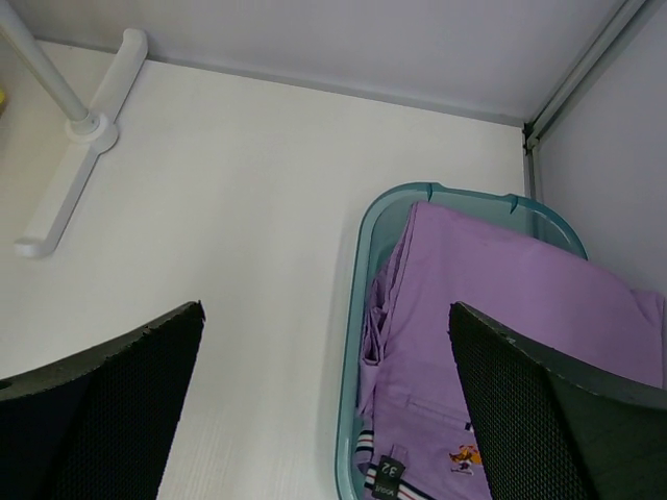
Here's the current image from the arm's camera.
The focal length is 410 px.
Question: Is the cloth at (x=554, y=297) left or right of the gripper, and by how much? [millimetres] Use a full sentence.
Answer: Lining my fingers up with the cloth at (x=554, y=297) takes a sideways move of 218 millimetres to the right.

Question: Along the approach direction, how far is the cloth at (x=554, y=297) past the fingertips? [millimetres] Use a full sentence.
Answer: Only counting the approach direction, the cloth at (x=554, y=297) is forward of the fingertip plane by 138 millimetres.

